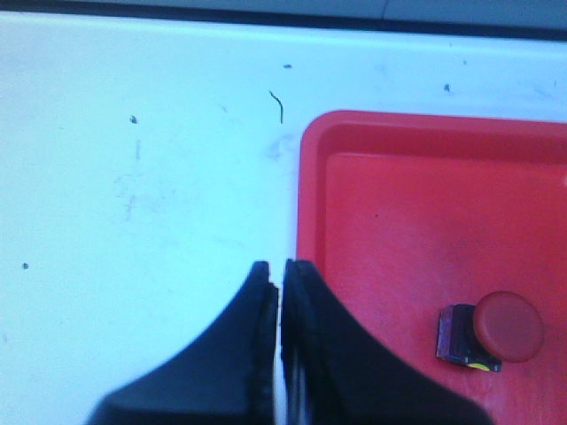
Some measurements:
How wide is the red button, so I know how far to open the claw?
3.7cm
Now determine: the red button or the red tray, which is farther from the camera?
the red tray
